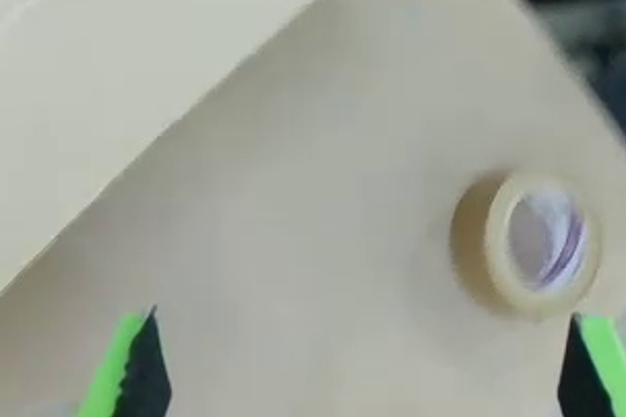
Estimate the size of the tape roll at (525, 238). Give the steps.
Physical size ~ 10.3 cm
Edge pixels: (525, 174), (525, 314)
Apparent size = 314 - 174 = 140 px
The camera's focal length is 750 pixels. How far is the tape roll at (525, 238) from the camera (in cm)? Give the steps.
Distance = focal length * physical size / apparent size = 750 * 10.3 / 140 = 55.2 cm
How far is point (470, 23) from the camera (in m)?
0.59
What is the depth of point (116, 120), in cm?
34.1
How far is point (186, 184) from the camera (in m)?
0.49
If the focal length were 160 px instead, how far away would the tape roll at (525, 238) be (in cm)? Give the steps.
Distance = focal length * physical size / apparent size = 160 * 10.3 / 140 = 11.8 cm
